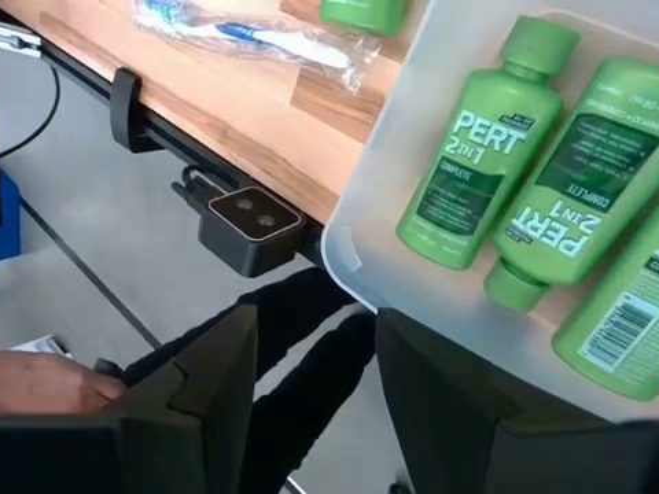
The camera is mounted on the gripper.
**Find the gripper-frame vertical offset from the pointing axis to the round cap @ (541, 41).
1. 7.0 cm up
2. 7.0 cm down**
1

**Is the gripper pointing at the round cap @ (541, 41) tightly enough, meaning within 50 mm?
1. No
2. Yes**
1

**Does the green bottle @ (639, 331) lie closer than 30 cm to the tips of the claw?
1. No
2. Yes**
2

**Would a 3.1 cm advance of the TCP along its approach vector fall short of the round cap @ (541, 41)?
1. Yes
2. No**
1

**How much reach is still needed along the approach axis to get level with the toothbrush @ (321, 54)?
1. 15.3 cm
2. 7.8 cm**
1

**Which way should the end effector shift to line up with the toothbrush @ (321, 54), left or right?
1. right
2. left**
1

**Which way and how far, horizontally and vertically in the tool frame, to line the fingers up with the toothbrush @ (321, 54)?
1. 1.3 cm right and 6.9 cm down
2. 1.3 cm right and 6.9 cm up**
2

